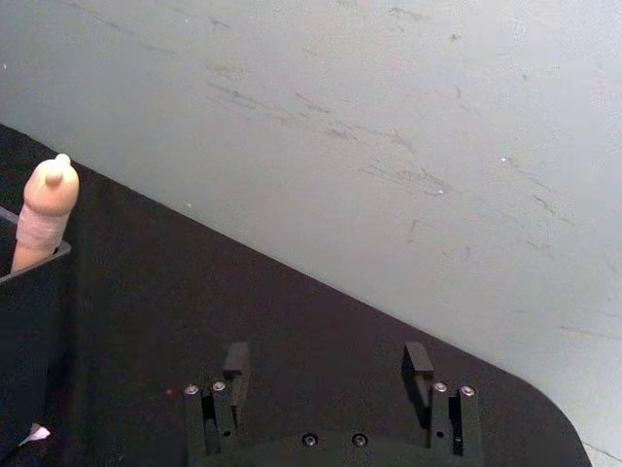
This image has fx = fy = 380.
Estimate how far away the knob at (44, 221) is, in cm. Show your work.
True size ≈ 4.5 cm
Edges: (37, 262), (58, 154)
Size in the image = √((58 - 37)² + (262 - 154)²) = 110 px
Depth = focal length × true size / size in the image = 380 × 4.5 / 110 = 15.5 cm
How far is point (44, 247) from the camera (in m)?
0.153
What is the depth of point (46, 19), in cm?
44.1
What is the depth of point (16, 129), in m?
0.508
